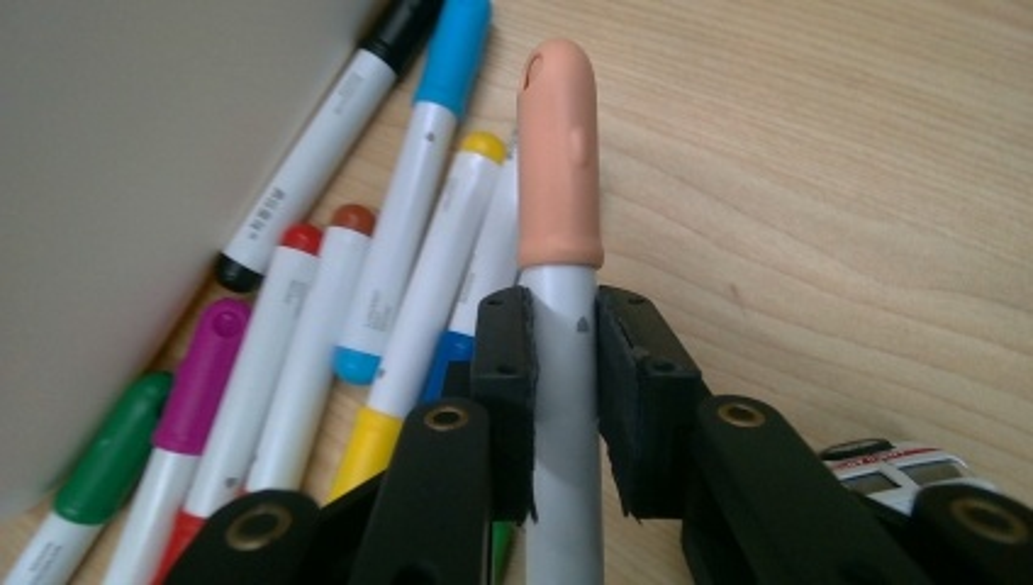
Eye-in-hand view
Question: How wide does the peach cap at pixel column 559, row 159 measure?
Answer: 1.4cm

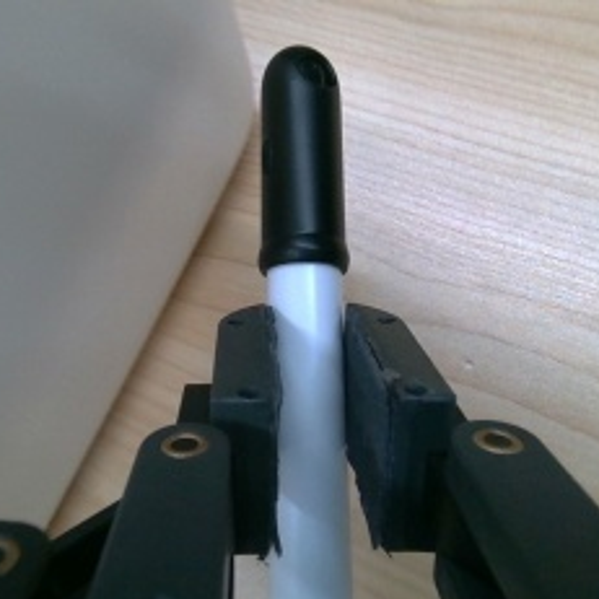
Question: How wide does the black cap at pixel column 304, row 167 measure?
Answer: 1.4cm

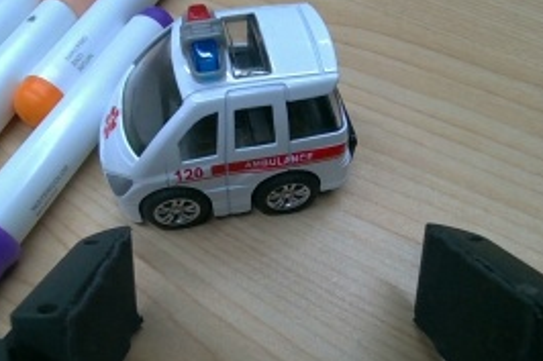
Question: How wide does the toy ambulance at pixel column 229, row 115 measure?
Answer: 5.7cm

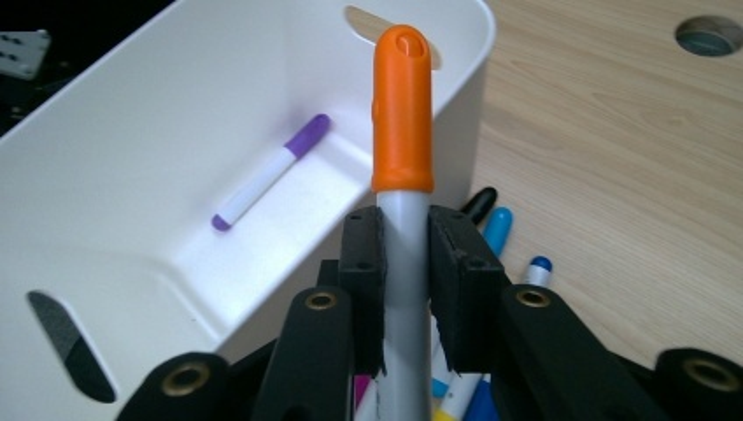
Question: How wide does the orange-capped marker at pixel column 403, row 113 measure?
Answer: 1.5cm

